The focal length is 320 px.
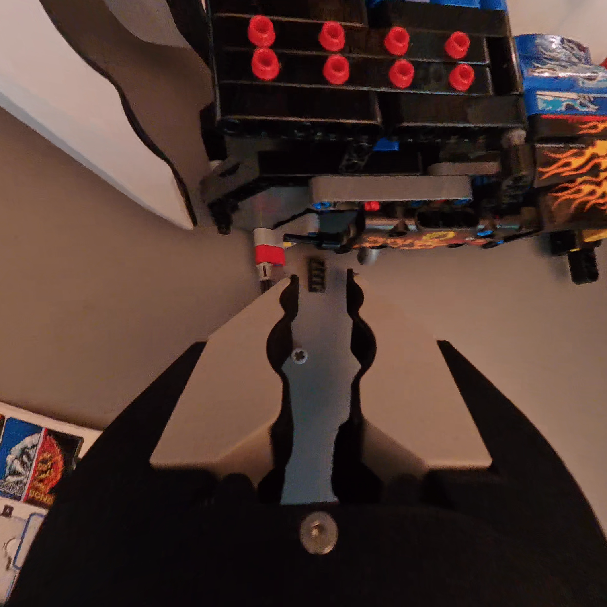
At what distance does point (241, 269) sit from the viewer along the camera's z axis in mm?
157

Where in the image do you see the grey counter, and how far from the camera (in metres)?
(62, 298), 0.153 metres

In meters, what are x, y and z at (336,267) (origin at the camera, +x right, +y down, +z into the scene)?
(0.017, -0.018, 0.159)

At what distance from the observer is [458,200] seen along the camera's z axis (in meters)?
0.096

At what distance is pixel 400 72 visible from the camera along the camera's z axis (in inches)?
3.04

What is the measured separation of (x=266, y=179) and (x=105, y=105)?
5.0 cm

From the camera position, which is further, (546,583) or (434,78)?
(434,78)

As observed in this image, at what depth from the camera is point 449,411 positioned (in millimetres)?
71

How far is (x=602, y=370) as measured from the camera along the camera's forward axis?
0.158 m

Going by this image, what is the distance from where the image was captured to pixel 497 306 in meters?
0.160

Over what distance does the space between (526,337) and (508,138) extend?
4.43 inches

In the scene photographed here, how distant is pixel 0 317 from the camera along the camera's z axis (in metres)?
0.151

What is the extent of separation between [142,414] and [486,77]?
0.381ft

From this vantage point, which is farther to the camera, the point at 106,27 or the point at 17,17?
the point at 106,27

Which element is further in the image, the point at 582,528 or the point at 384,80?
the point at 384,80

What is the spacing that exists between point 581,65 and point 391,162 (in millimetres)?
80

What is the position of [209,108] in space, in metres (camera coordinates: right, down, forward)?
(-0.029, -0.061, 0.104)

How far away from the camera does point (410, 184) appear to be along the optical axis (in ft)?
0.308
